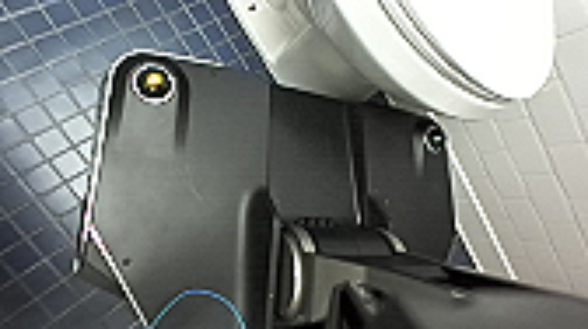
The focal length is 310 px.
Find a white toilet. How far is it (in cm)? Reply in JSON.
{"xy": [453, 54], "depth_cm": 41.6}
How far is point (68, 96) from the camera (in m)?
0.627
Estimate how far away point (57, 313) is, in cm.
59.2
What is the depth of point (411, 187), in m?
0.594
